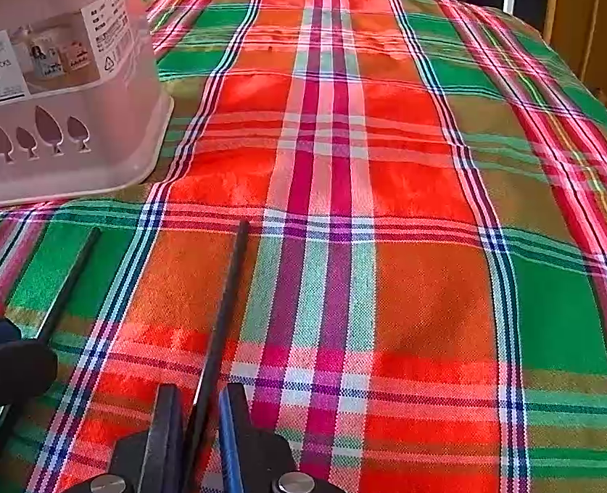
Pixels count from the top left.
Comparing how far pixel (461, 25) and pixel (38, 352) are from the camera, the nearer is pixel (38, 352).
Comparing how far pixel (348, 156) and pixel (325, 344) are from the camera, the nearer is pixel (325, 344).
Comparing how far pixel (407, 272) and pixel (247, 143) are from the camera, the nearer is pixel (407, 272).
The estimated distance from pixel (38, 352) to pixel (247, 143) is 137 mm.
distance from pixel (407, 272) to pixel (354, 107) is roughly 117 mm
